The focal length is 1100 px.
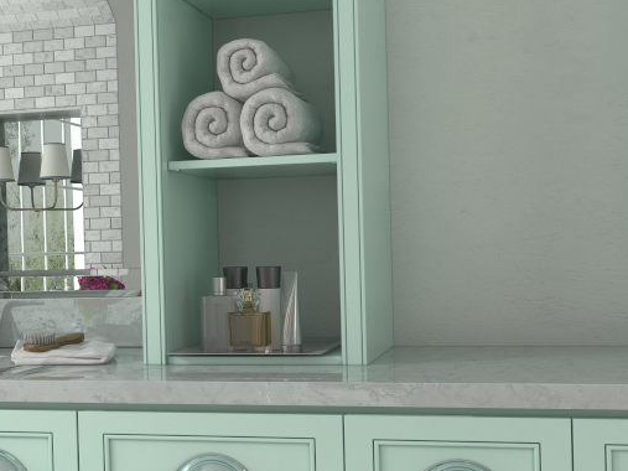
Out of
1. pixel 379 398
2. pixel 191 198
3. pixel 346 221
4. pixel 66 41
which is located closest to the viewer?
pixel 379 398

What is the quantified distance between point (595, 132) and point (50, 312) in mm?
1467

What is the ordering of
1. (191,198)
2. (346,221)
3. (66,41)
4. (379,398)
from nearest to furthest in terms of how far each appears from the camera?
(379,398), (346,221), (191,198), (66,41)

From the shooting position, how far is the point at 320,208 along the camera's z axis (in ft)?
9.15

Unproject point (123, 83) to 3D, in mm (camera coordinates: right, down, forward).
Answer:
(-507, -403, 2894)

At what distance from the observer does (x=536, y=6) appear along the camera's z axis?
2.69 meters

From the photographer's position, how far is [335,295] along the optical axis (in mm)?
2780

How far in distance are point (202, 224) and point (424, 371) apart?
775mm

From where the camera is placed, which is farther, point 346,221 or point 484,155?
point 484,155

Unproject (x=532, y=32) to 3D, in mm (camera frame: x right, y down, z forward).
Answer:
(519, -484, 2691)

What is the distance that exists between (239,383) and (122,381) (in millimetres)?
239

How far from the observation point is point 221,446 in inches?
82.5

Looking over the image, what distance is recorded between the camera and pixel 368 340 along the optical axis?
2348 mm

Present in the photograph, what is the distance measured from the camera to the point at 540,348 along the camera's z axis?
2612 millimetres

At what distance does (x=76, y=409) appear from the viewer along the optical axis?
2.19 meters

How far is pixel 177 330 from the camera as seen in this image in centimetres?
250

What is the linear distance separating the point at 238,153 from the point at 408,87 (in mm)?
540

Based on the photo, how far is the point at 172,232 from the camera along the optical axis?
2485mm

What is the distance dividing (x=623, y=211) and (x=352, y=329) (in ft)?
2.50

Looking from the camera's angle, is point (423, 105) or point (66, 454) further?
point (423, 105)

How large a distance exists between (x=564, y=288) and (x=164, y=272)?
0.96 metres

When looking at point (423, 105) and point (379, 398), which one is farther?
point (423, 105)

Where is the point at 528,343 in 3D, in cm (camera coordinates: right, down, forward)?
(51, 26, 269)
